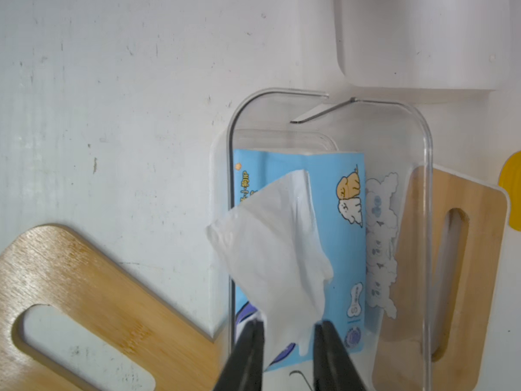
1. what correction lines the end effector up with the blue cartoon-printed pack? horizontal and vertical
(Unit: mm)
Translate 33 mm right and 1 mm up.
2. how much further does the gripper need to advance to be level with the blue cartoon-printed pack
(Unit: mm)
Close to 114 mm.
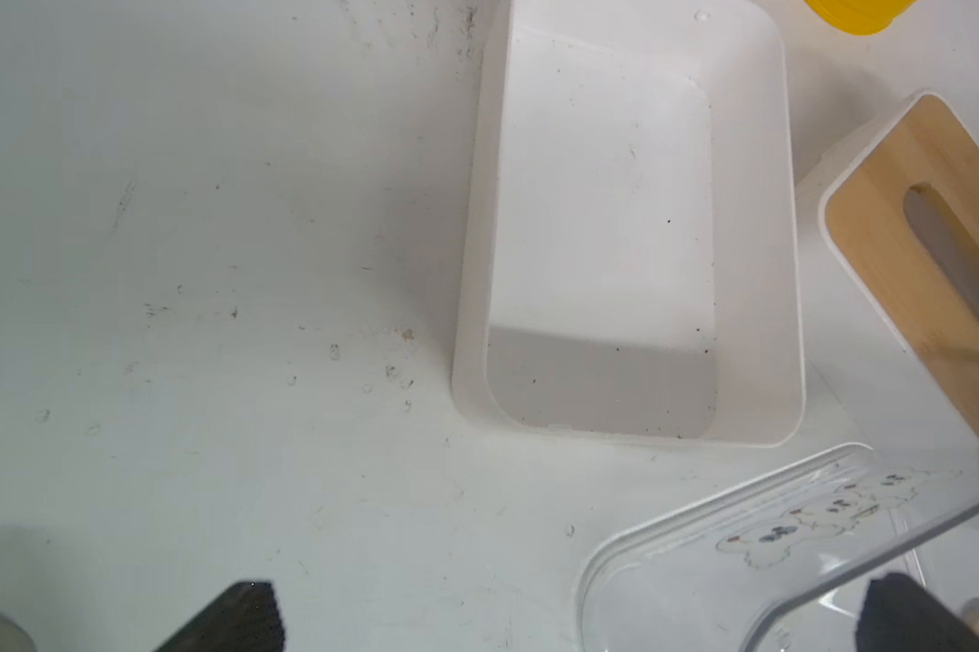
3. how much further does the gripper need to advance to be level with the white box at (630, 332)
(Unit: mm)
Close to 169 mm.
